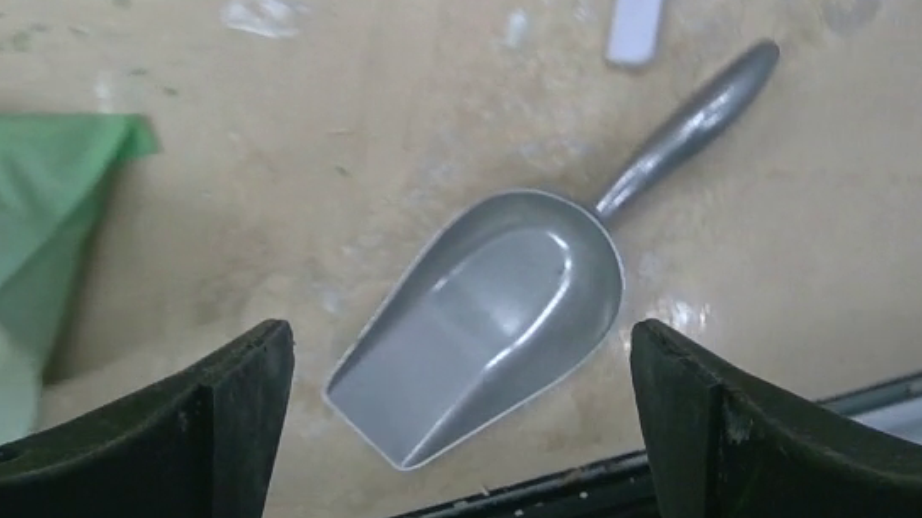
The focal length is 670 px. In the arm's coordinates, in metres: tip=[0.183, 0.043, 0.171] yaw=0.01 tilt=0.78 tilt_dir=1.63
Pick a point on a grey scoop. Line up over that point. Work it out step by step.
Grey scoop: pixel (507, 302)
Going straight down, the gripper lands at: (481, 259)
Gap right in the image ≈ 0.012 m
Gap up in the image ≈ -0.020 m
Image right, in the arm's axes = (cos(yaw), sin(yaw)) = (cos(0.01), sin(0.01)) = (1.000, 0.010)
Image up, in the arm's axes = (-sin(yaw), cos(yaw)) = (-0.010, 1.000)
Move = gap right × image right + gap up × image up = 0.012 × (1.000, 0.010) + (-0.020) × (-0.010, 1.000) = (0.012, -0.020) m
New position = tip + move = (0.183, 0.043) + (0.012, -0.020) = (0.195, 0.023) m
Length of the move = √(0.012² + (-0.020)²) = 0.023 m
Lined up to begin with (within 0.02 m)? 0.023 ≥ 0.02, so no
